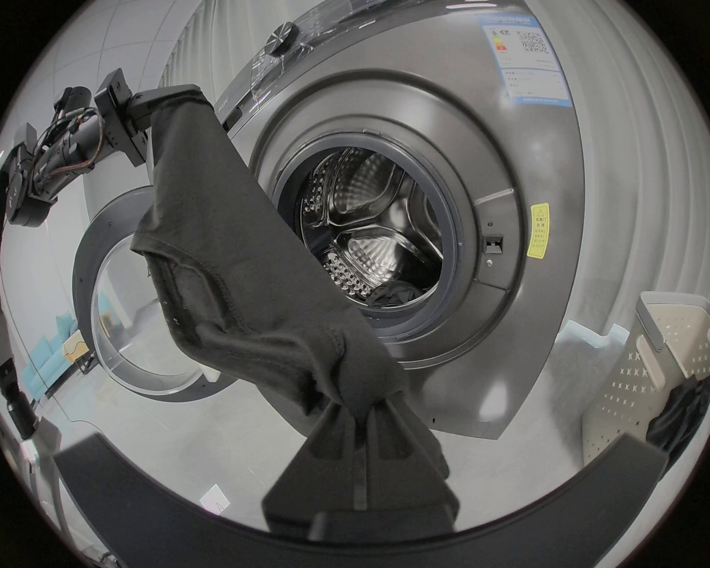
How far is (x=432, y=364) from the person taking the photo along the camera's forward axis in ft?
0.959

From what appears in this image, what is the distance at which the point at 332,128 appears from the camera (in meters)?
0.200

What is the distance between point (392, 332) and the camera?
31.6 centimetres

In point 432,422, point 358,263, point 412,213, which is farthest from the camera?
point 358,263

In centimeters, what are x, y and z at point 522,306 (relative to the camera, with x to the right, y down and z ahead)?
(19.5, 2.5, 17.9)

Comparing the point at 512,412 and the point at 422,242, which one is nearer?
the point at 512,412

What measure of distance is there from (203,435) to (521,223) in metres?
0.961

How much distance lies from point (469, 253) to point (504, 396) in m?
0.259

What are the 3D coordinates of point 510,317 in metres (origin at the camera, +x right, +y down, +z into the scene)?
(0.189, 0.041, 0.193)

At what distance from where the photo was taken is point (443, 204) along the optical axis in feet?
0.603

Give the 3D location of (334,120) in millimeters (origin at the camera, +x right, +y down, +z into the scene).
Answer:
(-27, -205, 195)

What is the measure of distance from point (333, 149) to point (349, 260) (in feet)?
1.451

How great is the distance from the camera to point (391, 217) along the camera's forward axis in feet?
1.667

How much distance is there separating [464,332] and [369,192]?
43.5 cm

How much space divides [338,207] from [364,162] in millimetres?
160

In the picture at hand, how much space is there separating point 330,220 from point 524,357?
0.599 meters

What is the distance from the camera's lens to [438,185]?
0.178 m

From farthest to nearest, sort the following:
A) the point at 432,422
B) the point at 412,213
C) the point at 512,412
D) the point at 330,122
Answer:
1. the point at 412,213
2. the point at 432,422
3. the point at 512,412
4. the point at 330,122

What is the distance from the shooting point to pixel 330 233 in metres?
0.623

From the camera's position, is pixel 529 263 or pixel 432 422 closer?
pixel 529 263

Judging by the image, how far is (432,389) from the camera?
31.8 centimetres

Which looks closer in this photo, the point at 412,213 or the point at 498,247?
the point at 498,247

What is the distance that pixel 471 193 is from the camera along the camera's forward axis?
0.167m
